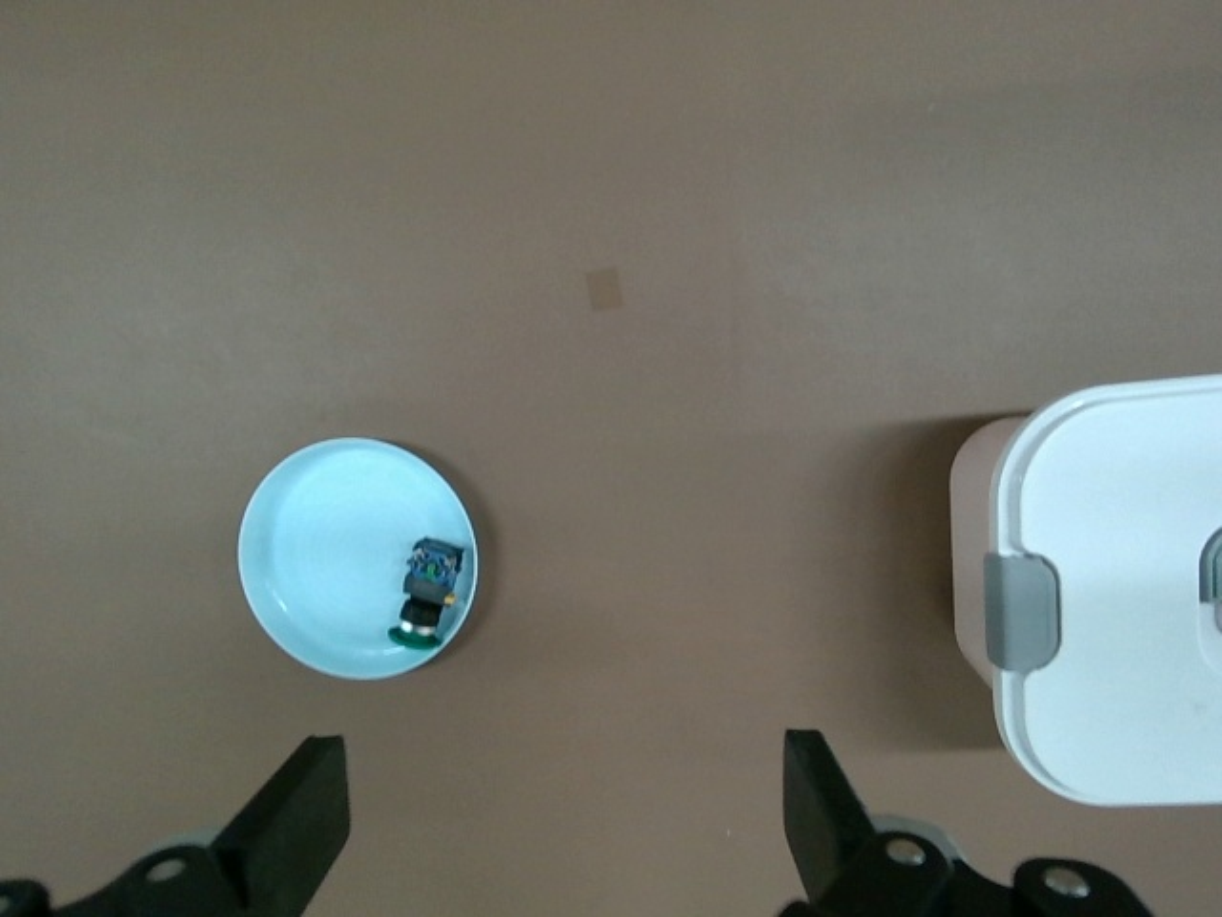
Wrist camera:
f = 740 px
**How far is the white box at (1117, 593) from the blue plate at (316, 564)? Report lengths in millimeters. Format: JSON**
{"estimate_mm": 538}

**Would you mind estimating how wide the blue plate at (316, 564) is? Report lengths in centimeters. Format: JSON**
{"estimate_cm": 18.6}

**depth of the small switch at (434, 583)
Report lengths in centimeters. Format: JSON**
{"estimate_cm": 54.7}

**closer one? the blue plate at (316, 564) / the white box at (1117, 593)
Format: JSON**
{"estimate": "white box"}

